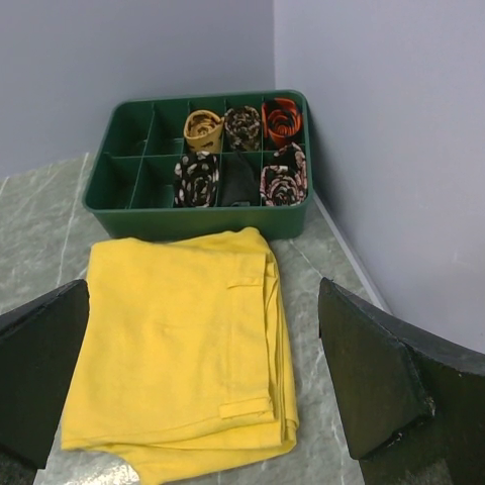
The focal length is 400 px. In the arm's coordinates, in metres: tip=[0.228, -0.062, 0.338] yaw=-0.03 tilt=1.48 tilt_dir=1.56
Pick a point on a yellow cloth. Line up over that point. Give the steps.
Yellow cloth: at (183, 384)
Spot straight below the gripper: (255, 428)
Offset right in the picture ~ -0.077 m
Offset up in the picture ~ 0.046 m
Picture right, in the arm's axes = (cos(yaw), sin(yaw)) = (cos(-0.03), sin(-0.03)) = (1.000, -0.030)
Picture up, in the arm's axes = (-sin(yaw), cos(yaw)) = (0.030, 1.000)
Move = offset right * picture right + offset up * picture up = -0.077 * (1.000, -0.030) + 0.046 * (0.030, 1.000) = (-0.076, 0.048) m
Target = tip + move = (0.228, -0.062) + (-0.076, 0.048) = (0.152, -0.014) m
Length of the move = sqrt((-0.076)**2 + 0.048**2) = 0.090 m
Lined up already (within 0.02 m)? 0.090 >= 0.02, so no
